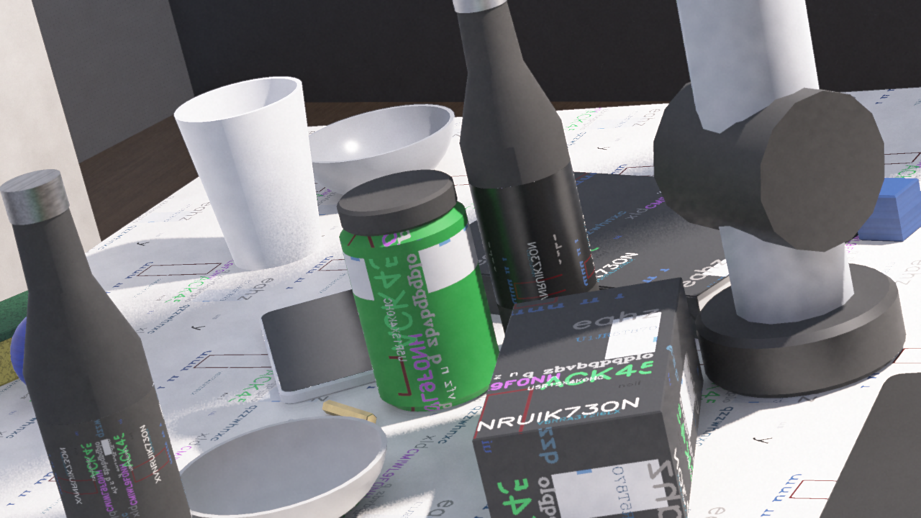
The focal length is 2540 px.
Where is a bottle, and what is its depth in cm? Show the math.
Position in the image: (87, 370)
Edge pixels: (23, 370), (139, 336)
Span in the image = √((139 - 23)² + (370 - 336)²) = 121 px
True span ≈ 5.8 cm
Distance = focal length × true span / span in the image = 2540 × 5.8 / 121 = 121.8 cm
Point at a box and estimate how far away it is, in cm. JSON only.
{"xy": [593, 407], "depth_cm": 123.7}
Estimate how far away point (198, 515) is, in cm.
130.6
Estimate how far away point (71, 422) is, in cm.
122.9
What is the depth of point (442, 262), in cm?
141.7
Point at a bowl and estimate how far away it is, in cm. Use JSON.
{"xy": [380, 139], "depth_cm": 191.7}
